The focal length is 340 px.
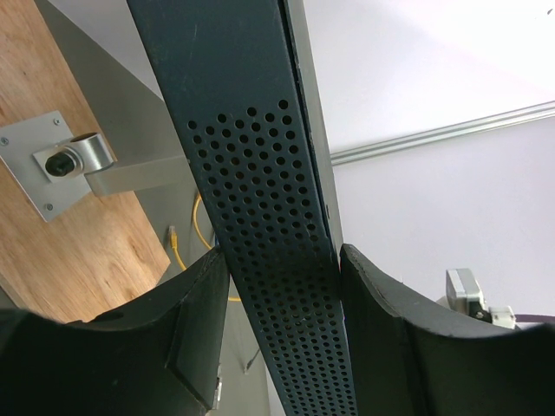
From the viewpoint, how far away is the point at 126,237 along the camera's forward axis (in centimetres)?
46.8

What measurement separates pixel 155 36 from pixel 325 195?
7.4cm

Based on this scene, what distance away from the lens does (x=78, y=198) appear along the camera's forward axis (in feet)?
1.310

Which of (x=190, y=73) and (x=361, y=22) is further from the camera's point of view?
(x=361, y=22)

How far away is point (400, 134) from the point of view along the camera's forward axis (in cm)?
96.3

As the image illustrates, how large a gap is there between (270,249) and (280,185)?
2.7 cm

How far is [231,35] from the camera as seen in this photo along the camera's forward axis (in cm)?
9.4

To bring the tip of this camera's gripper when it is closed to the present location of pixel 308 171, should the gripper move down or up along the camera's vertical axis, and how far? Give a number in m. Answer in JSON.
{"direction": "up", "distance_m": 0.032}

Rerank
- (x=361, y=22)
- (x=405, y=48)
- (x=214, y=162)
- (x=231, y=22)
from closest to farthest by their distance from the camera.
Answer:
1. (x=231, y=22)
2. (x=214, y=162)
3. (x=361, y=22)
4. (x=405, y=48)

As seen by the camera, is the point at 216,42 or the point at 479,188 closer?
the point at 216,42

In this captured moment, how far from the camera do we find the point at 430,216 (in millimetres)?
925

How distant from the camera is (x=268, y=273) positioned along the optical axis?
0.136m

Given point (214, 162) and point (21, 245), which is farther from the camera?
point (21, 245)

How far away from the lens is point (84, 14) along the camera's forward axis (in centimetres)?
46.2

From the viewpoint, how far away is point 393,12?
54.1 centimetres

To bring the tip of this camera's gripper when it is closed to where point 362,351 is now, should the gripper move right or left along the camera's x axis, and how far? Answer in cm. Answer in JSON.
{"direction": "right", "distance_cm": 2.2}

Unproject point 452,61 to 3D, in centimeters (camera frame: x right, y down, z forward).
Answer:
(34.8, -30.0, 68.6)

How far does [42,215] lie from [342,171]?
805 millimetres

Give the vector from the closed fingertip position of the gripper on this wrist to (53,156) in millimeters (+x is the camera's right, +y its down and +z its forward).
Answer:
(-229, -71, 186)

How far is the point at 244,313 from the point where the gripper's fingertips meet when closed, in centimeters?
73.1

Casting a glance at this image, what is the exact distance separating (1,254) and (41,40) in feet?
0.844

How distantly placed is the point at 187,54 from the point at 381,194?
0.929 m

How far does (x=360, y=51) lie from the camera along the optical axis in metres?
0.616

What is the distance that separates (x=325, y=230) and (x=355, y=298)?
0.029m

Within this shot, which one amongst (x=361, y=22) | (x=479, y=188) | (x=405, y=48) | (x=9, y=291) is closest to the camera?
(x=9, y=291)

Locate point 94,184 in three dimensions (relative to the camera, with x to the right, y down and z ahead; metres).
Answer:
(-0.202, -0.026, 0.363)

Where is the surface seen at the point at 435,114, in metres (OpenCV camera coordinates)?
(0.403, -0.246, 0.881)
